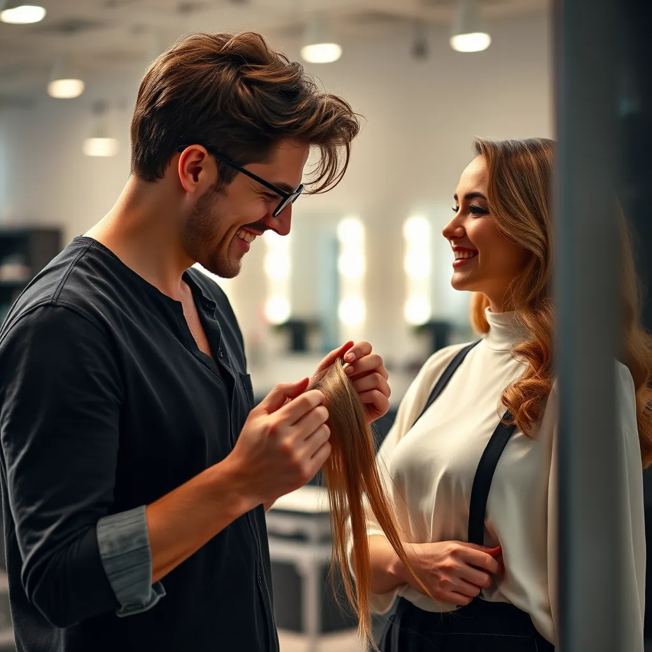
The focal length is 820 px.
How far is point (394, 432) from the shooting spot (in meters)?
1.70

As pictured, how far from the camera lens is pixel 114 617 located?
1181 millimetres

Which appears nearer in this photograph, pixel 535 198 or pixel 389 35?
pixel 535 198

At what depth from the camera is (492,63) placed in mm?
5523

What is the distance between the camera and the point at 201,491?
106cm

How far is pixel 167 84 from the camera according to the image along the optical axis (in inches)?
49.6

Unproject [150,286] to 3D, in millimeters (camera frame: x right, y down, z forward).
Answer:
(-273, -61, 1272)

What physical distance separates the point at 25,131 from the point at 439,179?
174 inches

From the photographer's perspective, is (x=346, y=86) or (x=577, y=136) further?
(x=346, y=86)

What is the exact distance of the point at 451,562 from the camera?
4.63 ft

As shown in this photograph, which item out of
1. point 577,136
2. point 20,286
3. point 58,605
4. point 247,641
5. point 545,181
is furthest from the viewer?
point 20,286

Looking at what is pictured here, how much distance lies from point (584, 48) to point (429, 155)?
209 inches

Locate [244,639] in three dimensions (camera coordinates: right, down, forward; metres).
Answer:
(-0.13, 0.49, 1.29)

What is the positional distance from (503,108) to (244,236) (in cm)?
451

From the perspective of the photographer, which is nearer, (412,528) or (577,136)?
(577,136)

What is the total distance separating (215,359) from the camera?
1388mm

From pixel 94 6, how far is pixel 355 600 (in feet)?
16.9

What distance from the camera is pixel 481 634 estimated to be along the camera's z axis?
4.71 ft

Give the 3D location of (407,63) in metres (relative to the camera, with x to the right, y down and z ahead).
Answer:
(0.59, -1.90, 5.93)

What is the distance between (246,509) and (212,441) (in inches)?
7.6

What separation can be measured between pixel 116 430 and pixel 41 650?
15.5 inches

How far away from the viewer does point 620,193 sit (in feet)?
2.25

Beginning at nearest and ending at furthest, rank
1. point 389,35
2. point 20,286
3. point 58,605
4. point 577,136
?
1. point 577,136
2. point 58,605
3. point 389,35
4. point 20,286
